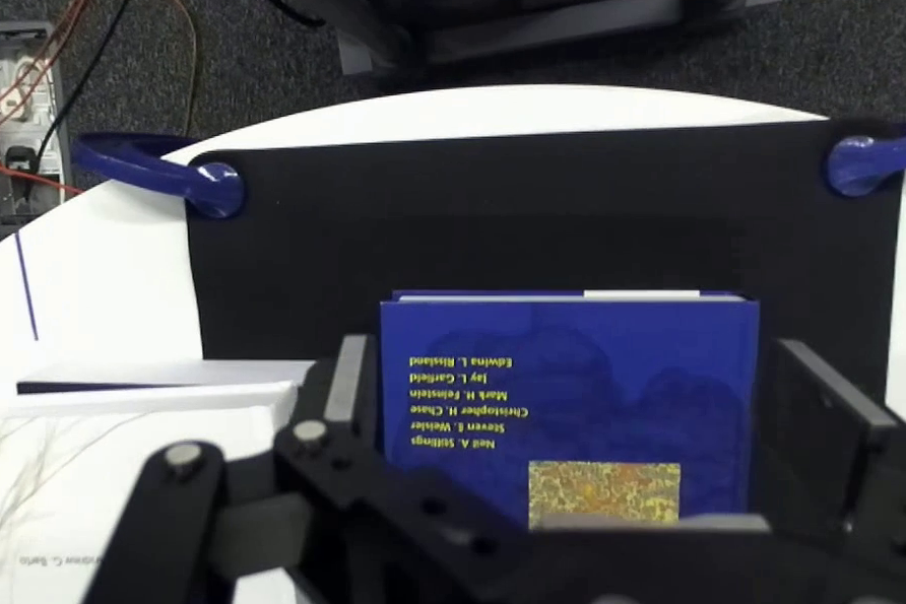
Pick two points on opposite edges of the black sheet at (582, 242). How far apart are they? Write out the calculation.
True span ≈ 37.0 cm
Opposite edges: (188, 217), (892, 262)
Apparent span = √((892 − 188)² + (262 − 217)²) = 705 px
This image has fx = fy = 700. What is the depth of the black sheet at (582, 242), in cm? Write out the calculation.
Depth = focal length × true span ÷ apparent span = 700 × 37.0 ÷ 705 = 36.7 cm
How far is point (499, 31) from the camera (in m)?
0.975
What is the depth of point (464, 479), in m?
0.358
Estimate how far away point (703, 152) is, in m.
0.352
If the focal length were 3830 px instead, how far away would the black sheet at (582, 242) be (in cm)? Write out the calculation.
Depth = focal length × true span ÷ apparent span = 3830 × 37.0 ÷ 705 = 201.0 cm
